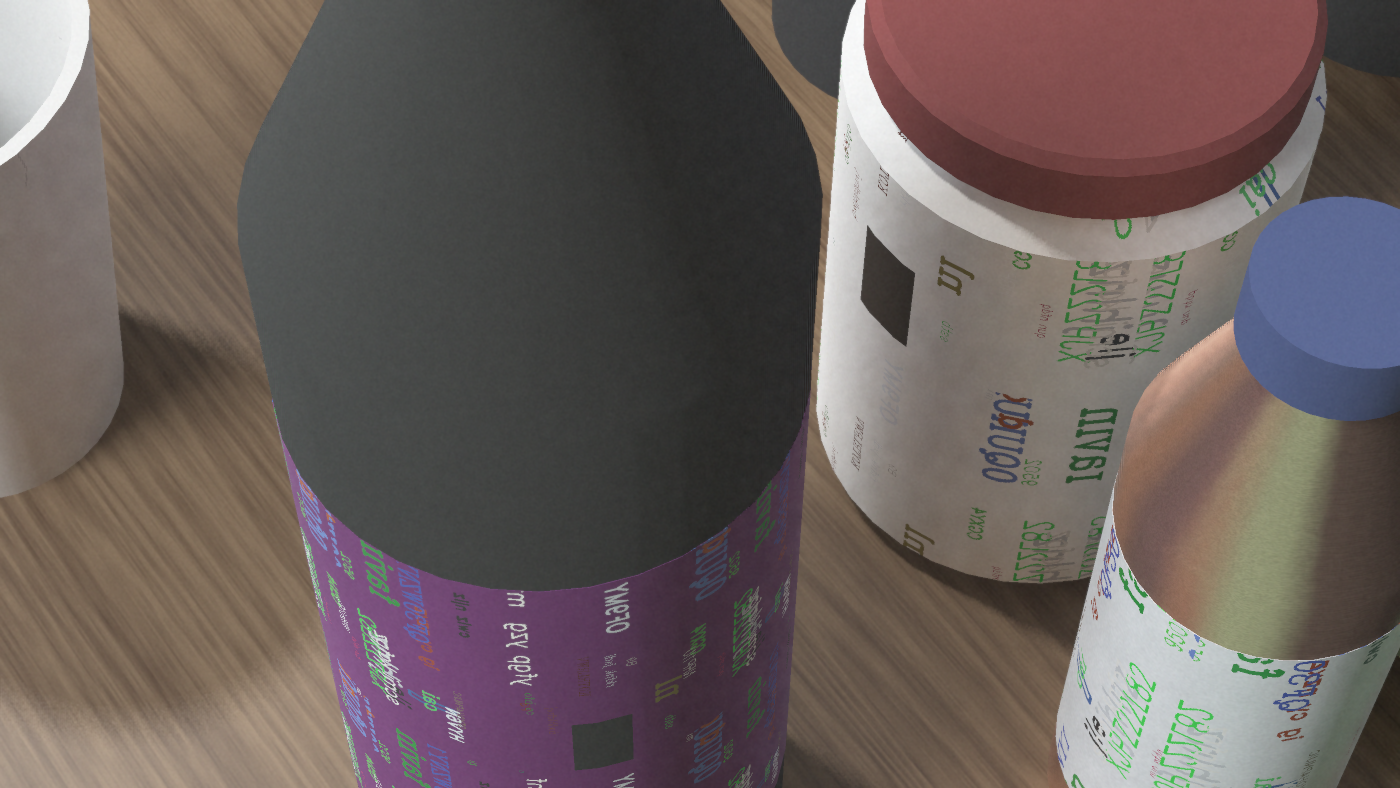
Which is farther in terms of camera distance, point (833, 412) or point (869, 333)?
point (833, 412)

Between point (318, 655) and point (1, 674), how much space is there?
61mm

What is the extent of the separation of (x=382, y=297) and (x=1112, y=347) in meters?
0.176

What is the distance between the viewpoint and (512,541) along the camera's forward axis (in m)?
0.353

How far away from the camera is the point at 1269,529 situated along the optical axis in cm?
40.2

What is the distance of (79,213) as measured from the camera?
1.622ft

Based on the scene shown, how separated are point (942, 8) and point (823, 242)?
0.140 metres

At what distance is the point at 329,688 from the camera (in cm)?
52.4

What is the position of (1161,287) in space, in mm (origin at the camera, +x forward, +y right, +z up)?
(453, 77, 18)

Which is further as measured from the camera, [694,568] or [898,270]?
[898,270]

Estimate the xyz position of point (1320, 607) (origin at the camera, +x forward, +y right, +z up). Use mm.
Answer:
(408, 93, -32)

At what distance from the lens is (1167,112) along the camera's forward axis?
43.6 centimetres

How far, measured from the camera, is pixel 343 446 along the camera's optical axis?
0.349 m

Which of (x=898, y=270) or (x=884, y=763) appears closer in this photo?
(x=898, y=270)

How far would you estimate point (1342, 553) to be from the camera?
1.322 feet

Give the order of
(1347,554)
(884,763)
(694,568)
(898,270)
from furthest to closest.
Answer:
(884,763), (898,270), (1347,554), (694,568)

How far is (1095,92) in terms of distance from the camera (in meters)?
0.439

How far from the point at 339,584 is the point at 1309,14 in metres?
0.186

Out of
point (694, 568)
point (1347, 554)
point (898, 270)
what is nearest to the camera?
point (694, 568)

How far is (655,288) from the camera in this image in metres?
0.327

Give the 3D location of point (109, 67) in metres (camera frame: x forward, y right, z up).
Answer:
(0.611, -0.132, 0.073)

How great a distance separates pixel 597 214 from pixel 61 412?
244mm

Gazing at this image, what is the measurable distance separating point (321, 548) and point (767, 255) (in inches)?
3.42
